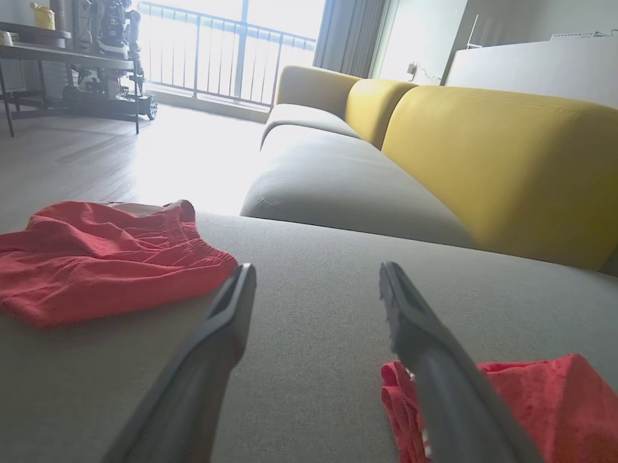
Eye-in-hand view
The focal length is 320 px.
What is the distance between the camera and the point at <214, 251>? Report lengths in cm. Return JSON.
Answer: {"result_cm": 33.5}
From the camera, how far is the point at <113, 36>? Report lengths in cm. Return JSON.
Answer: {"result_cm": 209.8}
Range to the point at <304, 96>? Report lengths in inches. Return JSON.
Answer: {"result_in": 99.6}
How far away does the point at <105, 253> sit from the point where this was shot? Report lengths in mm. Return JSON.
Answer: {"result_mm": 323}
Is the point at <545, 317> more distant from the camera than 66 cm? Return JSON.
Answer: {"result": false}
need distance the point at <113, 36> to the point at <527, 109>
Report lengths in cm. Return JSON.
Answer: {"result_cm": 256.2}
